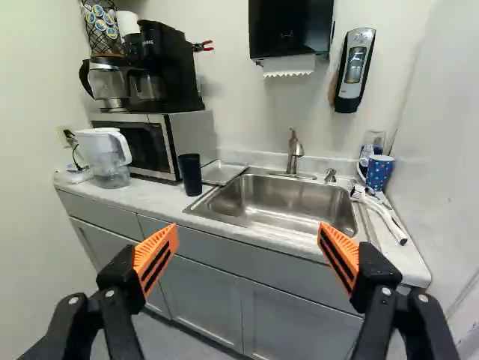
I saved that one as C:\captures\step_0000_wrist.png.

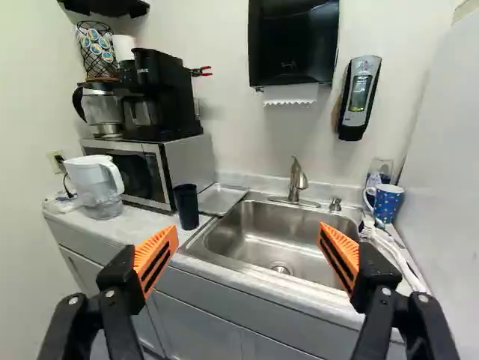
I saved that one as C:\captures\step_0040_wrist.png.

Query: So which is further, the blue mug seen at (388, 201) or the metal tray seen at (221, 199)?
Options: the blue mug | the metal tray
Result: the metal tray
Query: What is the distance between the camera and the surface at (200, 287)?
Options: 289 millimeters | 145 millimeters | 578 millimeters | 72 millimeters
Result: 578 millimeters
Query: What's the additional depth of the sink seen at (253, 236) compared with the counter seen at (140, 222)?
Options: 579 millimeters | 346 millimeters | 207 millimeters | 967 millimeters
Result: 207 millimeters
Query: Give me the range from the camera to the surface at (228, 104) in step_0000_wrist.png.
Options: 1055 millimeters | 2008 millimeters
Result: 1055 millimeters
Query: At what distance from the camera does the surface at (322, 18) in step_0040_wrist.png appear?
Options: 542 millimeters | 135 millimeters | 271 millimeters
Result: 542 millimeters
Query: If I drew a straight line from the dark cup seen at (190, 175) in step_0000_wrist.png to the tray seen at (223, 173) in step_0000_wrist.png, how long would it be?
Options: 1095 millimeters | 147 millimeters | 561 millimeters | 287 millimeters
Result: 287 millimeters
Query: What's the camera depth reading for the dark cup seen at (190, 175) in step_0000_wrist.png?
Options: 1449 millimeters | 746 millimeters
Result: 746 millimeters
